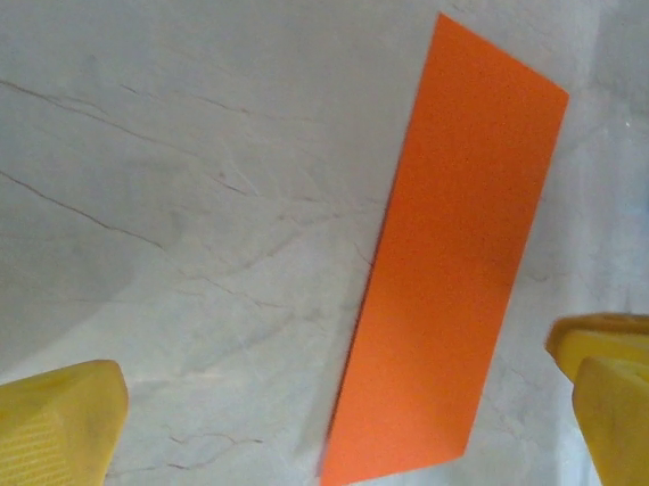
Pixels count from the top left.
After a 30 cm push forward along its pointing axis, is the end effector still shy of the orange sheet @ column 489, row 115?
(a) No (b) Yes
a
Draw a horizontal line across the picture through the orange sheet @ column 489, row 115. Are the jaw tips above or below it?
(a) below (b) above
a
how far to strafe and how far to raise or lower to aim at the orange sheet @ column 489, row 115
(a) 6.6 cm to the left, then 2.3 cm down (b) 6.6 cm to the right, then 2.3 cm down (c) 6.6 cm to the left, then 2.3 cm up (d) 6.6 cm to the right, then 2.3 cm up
d
